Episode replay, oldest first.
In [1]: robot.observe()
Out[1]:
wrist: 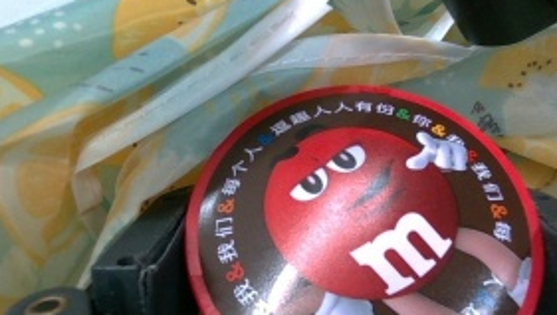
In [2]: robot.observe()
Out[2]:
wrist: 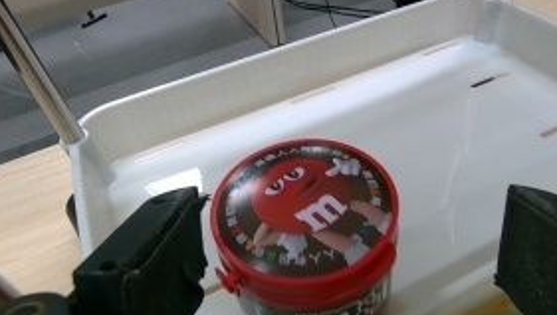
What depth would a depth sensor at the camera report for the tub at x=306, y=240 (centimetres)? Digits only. 13.1
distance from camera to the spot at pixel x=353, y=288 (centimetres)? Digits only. 12.8
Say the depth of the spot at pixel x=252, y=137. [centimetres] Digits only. 29.4
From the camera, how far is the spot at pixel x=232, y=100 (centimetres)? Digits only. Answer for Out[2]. 30.6
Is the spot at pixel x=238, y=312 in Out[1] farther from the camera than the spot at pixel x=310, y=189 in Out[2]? no
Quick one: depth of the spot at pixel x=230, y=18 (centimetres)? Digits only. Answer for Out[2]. 203.8
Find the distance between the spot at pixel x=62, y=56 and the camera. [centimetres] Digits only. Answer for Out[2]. 194.6
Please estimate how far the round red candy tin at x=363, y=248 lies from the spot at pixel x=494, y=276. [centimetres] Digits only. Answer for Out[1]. 2.0
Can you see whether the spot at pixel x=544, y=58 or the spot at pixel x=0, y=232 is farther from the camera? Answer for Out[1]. spot at pixel x=544, y=58
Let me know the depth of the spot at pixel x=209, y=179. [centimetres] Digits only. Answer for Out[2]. 26.9
